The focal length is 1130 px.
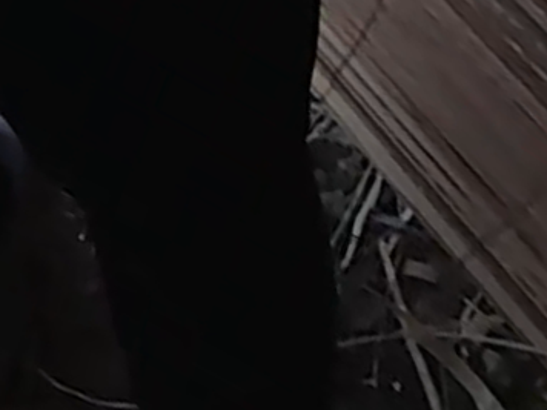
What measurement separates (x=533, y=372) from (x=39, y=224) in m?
0.421

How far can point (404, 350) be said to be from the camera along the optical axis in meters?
0.950

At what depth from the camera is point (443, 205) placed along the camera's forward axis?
942 mm

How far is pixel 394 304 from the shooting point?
37.91 inches

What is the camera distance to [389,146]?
0.980 m

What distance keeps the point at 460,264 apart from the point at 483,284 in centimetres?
2.5

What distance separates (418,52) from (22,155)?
0.338 meters

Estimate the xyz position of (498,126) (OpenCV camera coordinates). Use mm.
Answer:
(170, -59, 886)

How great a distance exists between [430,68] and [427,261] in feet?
0.609

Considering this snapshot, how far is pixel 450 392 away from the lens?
939mm

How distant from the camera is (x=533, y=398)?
938 mm

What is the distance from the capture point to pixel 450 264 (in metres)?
0.982

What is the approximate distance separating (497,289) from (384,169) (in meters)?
0.143

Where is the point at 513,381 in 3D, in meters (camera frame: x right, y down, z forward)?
(0.195, 0.145, 0.949)

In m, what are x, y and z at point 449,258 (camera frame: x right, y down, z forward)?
(0.148, 0.046, 0.980)

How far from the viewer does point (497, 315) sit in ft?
3.102

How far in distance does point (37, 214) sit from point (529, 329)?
41.2cm

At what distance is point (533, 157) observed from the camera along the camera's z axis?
2.824 feet
